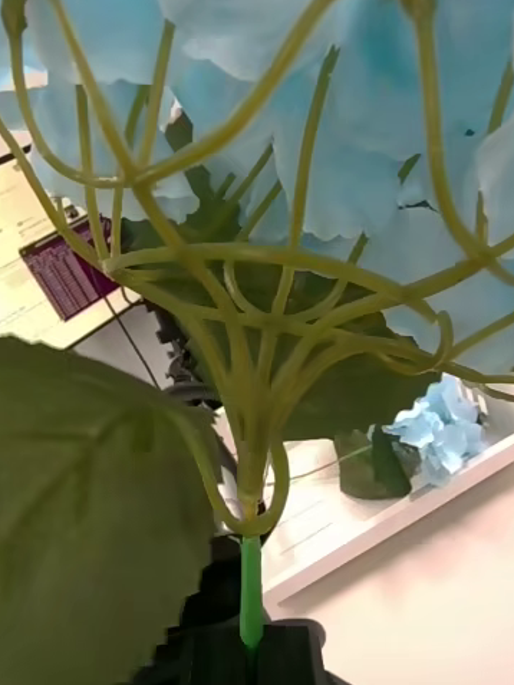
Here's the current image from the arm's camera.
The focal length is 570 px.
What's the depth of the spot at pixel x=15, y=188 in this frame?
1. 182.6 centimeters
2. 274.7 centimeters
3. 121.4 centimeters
1.
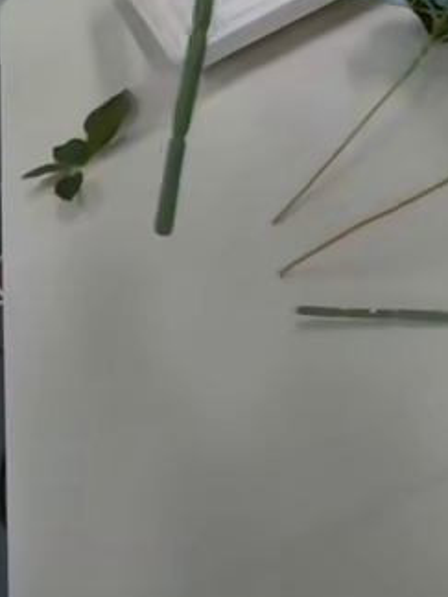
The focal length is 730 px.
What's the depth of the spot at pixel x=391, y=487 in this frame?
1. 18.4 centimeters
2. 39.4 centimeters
2.
